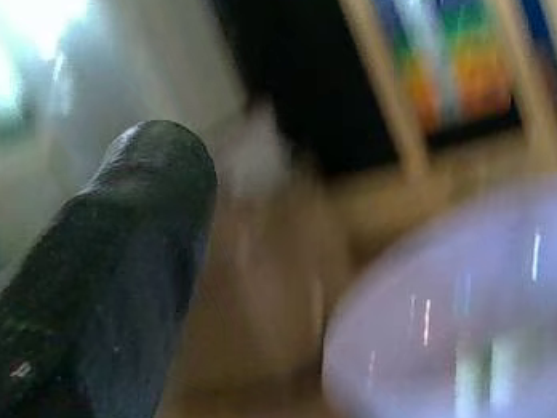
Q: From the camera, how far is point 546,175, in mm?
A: 402 millimetres
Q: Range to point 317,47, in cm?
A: 43 centimetres
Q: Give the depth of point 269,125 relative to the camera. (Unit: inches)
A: 15 inches
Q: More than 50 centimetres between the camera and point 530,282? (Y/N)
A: N
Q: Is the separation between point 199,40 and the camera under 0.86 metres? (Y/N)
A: Y
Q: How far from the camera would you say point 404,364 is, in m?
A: 0.30 metres
